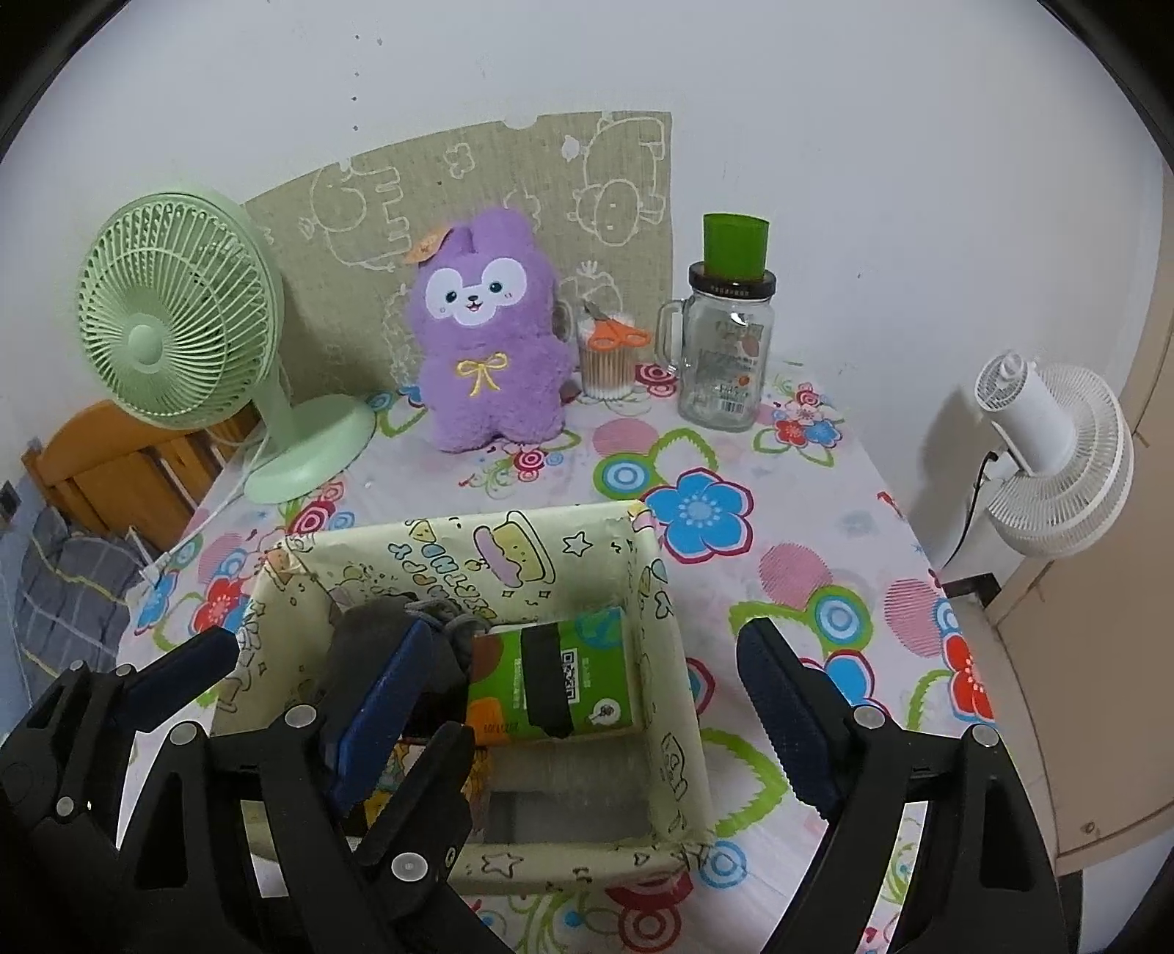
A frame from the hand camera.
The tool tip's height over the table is 125 millimeters.
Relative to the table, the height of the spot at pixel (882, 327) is 52 millimeters.
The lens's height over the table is 242 millimeters.
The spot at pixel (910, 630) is 0 millimeters above the table.
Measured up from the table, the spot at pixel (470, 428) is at 27 millimeters.
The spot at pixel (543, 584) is 55 millimeters above the table.
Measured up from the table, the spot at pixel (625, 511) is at 95 millimeters.
